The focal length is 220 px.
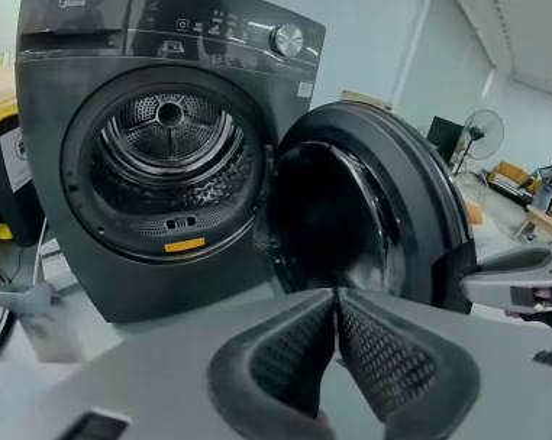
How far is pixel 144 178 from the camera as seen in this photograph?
543mm

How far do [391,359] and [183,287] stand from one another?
2.353ft

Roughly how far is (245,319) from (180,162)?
57.3cm

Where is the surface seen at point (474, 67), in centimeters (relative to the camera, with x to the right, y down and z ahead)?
(336.2, -261.9, 219.2)

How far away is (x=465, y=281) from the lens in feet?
0.515

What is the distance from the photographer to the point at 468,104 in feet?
9.201

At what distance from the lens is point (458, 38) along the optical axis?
1638 millimetres

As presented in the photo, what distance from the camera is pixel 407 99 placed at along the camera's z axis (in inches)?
76.93

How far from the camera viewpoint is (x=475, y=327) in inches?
2.04

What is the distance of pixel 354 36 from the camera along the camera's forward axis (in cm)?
112.8

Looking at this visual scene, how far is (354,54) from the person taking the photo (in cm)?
122.1

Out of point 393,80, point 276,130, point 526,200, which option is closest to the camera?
point 276,130

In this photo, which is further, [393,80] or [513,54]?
[513,54]

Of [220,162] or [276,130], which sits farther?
[220,162]

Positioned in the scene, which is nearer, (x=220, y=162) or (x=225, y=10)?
(x=225, y=10)

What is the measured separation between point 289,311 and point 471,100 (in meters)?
5.196

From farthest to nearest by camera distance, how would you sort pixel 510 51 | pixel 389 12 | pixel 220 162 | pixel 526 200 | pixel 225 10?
pixel 526 200, pixel 510 51, pixel 389 12, pixel 220 162, pixel 225 10

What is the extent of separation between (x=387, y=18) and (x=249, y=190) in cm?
176.0

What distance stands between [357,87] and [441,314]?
71.27 inches

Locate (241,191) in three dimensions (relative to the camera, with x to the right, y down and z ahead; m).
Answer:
(-0.102, -0.080, 0.648)

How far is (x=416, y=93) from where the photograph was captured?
195.6 centimetres

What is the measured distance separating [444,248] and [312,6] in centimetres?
147.9

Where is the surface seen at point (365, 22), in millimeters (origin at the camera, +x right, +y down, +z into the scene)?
(564, -1401, 1073)
